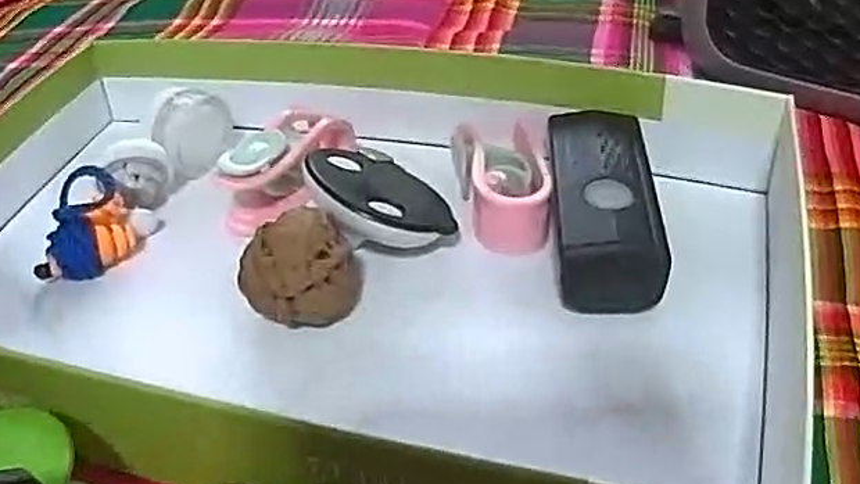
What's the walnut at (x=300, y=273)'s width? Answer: 28 mm
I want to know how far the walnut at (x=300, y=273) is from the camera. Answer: 198 mm
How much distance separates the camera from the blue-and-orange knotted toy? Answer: 229 mm
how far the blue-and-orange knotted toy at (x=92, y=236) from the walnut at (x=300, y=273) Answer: 73 mm
